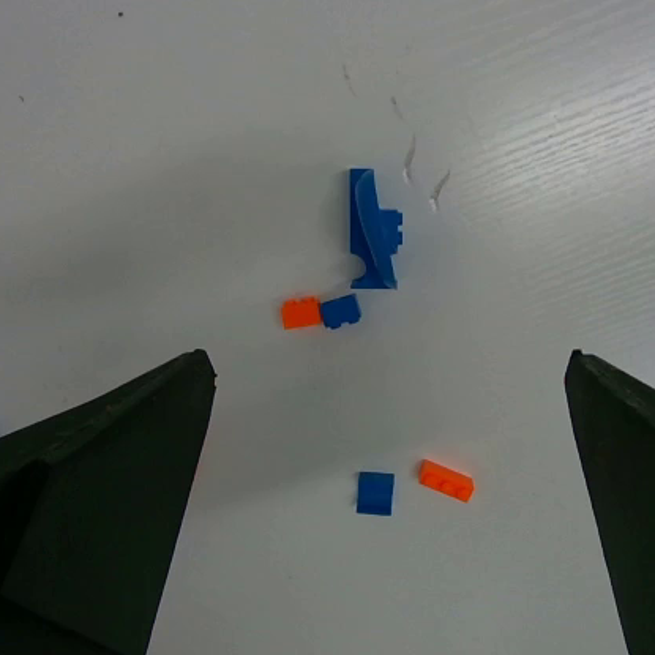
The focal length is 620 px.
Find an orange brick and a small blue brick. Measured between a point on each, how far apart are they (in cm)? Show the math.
Orange brick: pixel (442, 479), depth ≈ 27.2 cm
Small blue brick: pixel (374, 490), depth ≈ 27.4 cm
Difference in the image plane ≈ 3.1 cm
Depth difference = 27.4 - 27.2 = 0.2 cm
Total distance = sqrt(difference in the image plane^2 + depth difference^2) = sqrt(3.1^2 + 0.2^2) = 3.1 cm
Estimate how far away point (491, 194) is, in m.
0.257
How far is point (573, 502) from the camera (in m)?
0.281
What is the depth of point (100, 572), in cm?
9.7
